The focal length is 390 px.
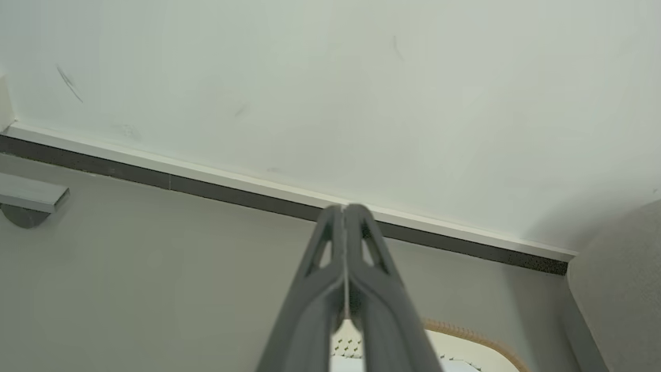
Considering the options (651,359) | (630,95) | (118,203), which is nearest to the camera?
(651,359)

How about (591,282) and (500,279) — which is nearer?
(591,282)

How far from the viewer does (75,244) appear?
606 millimetres

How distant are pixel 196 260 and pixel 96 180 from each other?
0.843ft

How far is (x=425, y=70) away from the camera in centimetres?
57.5

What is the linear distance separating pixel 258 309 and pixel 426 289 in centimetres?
31.6

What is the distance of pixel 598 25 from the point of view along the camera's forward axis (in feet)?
1.708

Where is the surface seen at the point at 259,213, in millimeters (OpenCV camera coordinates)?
(-138, 53, 762)

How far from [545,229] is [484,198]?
0.536 feet

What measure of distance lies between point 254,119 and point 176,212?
0.763ft

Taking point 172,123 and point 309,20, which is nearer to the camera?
point 309,20

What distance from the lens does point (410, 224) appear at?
761mm

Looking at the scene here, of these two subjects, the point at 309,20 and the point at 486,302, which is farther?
the point at 486,302

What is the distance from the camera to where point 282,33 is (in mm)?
550

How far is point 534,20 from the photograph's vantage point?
52.1 centimetres

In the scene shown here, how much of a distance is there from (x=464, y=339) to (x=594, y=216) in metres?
0.455

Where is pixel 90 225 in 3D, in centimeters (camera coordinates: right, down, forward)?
(-39.8, 6.5, 64.0)

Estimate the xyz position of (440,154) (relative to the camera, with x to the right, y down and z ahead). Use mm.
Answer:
(192, -55, 668)

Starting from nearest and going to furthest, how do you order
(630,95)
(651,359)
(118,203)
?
(651,359) → (630,95) → (118,203)

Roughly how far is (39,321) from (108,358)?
11.1 cm

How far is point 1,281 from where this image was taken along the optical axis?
1.746 ft

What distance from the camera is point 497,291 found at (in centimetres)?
76.5

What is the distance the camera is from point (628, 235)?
577mm
